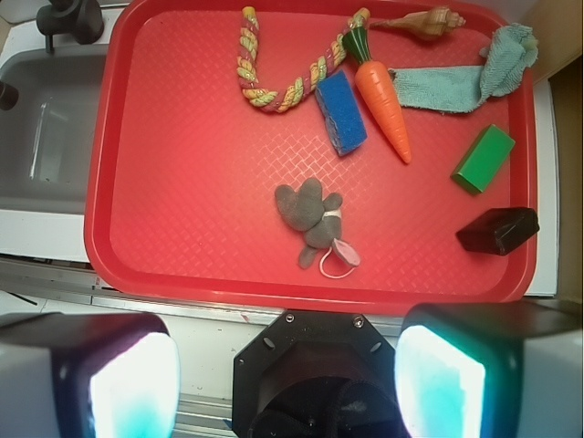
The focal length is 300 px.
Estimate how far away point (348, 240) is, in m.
0.277
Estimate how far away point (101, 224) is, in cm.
27.8
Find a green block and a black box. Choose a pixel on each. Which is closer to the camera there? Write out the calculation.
Green block: at (483, 159), depth ≈ 26.1 cm
Black box: at (498, 232), depth ≈ 22.5 cm
Depths: 22.5 < 26.1
Answer: black box
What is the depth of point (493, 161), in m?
0.261
